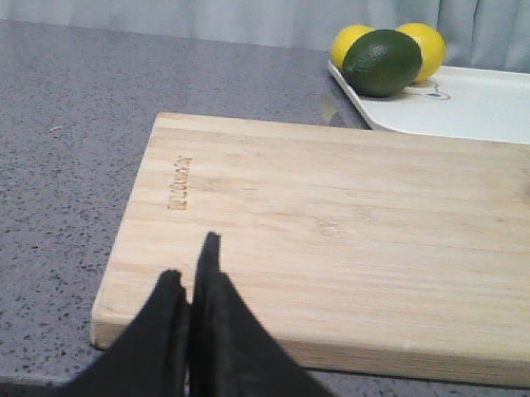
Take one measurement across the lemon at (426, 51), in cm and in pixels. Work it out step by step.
Real span ≈ 6.1 cm
Edges: (416, 22), (434, 72)
Apparent span = √((434 − 416)² + (72 − 22)²) = 53 px
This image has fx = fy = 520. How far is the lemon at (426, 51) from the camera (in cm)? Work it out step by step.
Depth = focal length × real span / apparent span = 520 × 6.1 / 53 = 59.8 cm
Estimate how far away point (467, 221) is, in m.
0.284
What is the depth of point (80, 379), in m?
0.073
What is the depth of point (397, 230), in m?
0.269
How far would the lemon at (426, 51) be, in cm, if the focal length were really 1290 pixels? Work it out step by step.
Depth = focal length × real span / apparent span = 1290 × 6.1 / 53 = 148.5 cm
